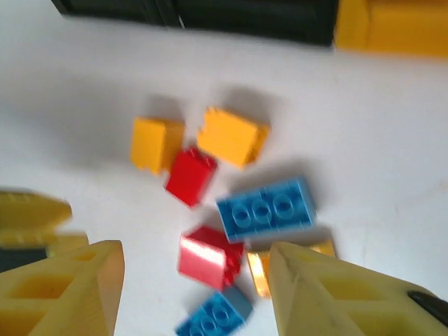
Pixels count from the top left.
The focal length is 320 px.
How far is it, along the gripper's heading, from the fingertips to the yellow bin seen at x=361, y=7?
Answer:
The forward offset of the yellow bin seen at x=361, y=7 from the gripper's fingertips along the approach axis is 10.3 cm.
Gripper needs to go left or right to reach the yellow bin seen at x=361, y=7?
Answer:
Relative to the end effector, the yellow bin seen at x=361, y=7 falls on the right.
